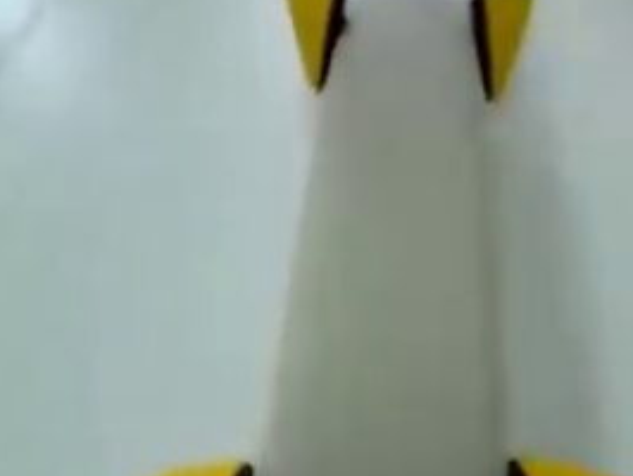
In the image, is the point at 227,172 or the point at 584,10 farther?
the point at 584,10

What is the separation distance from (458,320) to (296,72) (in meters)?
0.164

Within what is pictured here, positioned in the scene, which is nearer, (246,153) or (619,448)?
(619,448)

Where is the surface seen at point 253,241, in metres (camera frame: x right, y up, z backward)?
(-0.024, -0.001, -0.186)

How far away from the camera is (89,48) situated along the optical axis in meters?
0.295

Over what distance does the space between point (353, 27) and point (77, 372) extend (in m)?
0.178

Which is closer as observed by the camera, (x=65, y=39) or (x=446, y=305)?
(x=446, y=305)

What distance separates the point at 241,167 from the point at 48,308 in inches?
4.02

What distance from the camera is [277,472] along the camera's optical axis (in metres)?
0.105

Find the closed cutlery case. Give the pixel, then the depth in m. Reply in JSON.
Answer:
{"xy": [393, 324], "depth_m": 0.118}

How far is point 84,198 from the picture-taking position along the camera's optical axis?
0.708 feet

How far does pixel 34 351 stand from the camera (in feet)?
0.579

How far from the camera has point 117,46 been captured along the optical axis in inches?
11.30

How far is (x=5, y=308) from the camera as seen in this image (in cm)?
19.1

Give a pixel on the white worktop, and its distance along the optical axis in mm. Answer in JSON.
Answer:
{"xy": [60, 301], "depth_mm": 187}

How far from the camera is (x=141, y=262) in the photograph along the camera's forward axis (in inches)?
7.48

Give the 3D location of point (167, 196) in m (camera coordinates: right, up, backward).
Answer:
(-0.064, 0.018, -0.206)

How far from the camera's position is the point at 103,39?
29.7 centimetres

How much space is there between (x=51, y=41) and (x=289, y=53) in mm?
207
